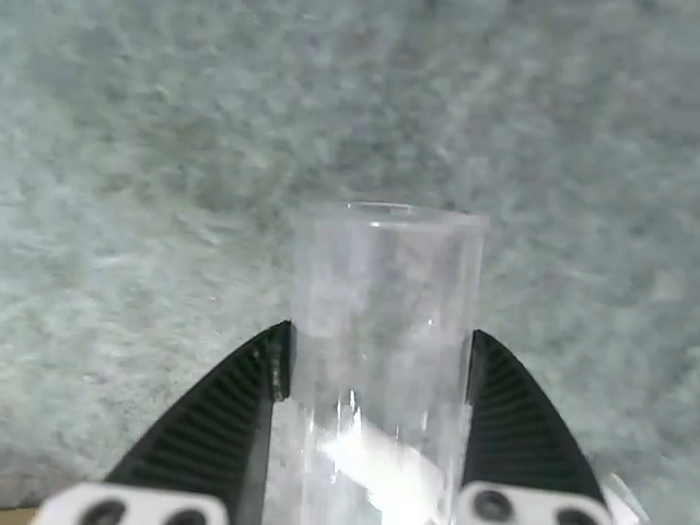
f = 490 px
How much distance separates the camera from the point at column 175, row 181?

Around 14.2 centimeters

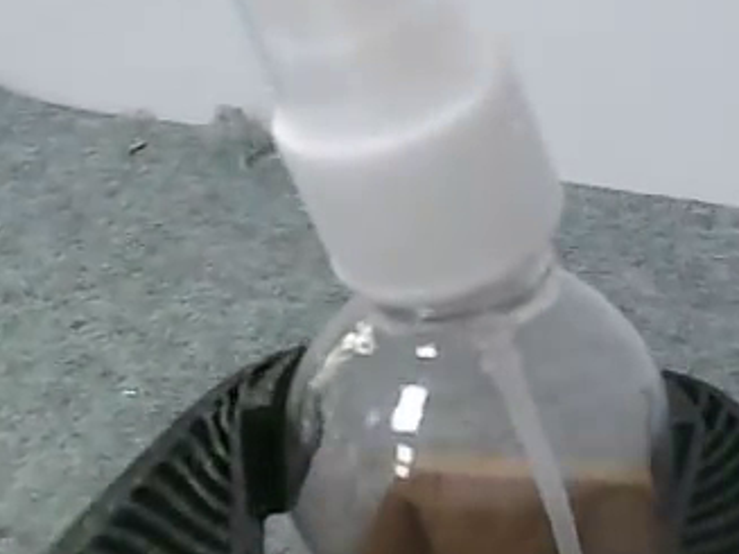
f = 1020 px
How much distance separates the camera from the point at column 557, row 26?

Around 31.5 centimeters

